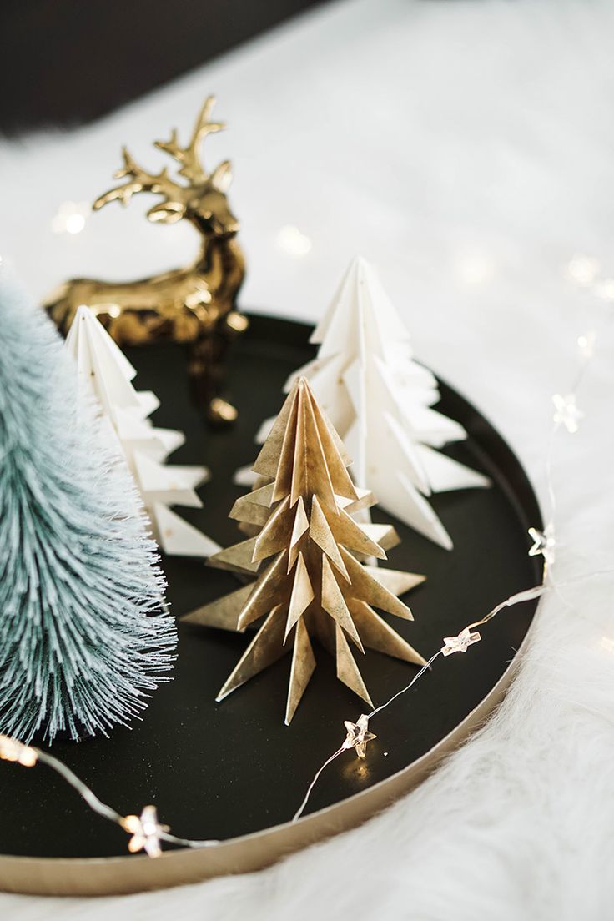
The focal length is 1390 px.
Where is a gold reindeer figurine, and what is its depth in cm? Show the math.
Pixel: (177, 289)
Endpoints: (210, 96), (210, 419)
Span in the image = 419 - 96 = 323 px
Physical span ~ 12.8 cm
Distance from the camera = focal length * physical span / span in the image = 1390 * 12.8 / 323 = 55.1 cm
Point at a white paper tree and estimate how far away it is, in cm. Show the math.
Pixel: (385, 404)
Endpoints: (338, 290), (445, 547)
Span in the image = sqrt((445 - 338)**2 + (547 - 290)**2) = 278 px
Physical span ~ 10.7 cm
Distance from the camera = focal length * physical span / span in the image = 1390 * 10.7 / 278 = 53.5 cm
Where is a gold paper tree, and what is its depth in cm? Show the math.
Pixel: (308, 560)
Endpoints: (288, 723), (299, 380)
Span in the image = sqrt((299 - 288)**2 + (723 - 380)**2) = 343 px
Physical span ~ 11.7 cm
Distance from the camera = focal length * physical span / span in the image = 1390 * 11.7 / 343 = 47.4 cm
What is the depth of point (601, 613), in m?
0.510
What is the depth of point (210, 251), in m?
0.554
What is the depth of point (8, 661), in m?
0.458
